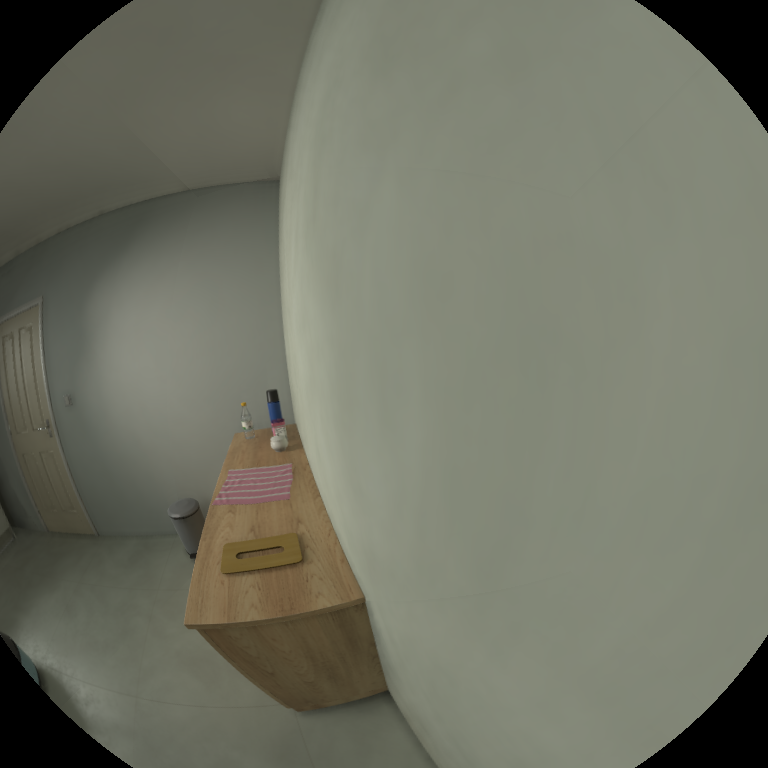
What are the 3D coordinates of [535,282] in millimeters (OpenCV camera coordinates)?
(44, -30, 69)

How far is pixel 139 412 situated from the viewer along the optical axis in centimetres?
137.5

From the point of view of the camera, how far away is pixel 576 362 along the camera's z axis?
0.201 ft

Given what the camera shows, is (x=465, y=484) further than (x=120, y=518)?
No

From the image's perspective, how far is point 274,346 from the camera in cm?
171.5

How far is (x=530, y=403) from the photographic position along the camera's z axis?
0.079 m

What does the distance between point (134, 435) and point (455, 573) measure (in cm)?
220.5

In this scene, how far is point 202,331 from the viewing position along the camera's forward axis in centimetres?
150.8

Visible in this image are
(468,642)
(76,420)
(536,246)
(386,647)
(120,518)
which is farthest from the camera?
(120,518)

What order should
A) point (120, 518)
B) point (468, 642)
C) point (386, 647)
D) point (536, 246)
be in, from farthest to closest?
point (120, 518) → point (386, 647) → point (468, 642) → point (536, 246)

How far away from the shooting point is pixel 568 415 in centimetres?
6.5

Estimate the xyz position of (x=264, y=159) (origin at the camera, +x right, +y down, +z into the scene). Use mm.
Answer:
(-754, -1417, 1222)

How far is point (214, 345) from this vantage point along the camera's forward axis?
5.100ft

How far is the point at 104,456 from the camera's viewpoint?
1.257 metres

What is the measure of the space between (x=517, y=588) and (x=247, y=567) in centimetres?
69.8

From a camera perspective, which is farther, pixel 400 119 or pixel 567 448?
pixel 400 119

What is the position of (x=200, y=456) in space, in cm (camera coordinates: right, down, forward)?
(-128.3, 50.7, 159.3)

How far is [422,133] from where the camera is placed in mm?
96

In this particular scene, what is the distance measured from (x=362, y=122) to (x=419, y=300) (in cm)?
17.8

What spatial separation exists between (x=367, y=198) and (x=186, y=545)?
2158mm

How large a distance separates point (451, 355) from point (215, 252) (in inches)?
77.23

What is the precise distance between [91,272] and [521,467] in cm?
249.4

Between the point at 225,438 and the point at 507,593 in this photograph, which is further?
the point at 225,438
